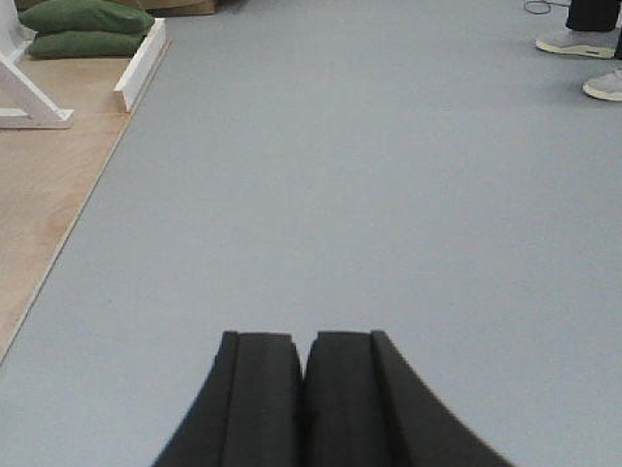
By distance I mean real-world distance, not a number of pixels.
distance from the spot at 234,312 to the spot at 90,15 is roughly 5.1 ft
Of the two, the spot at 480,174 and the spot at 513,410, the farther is the spot at 480,174.
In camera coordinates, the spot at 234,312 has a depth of 4.6 ft.
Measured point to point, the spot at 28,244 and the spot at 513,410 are 3.8 ft apart.
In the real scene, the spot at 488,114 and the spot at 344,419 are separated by 6.8 ft, point to point.
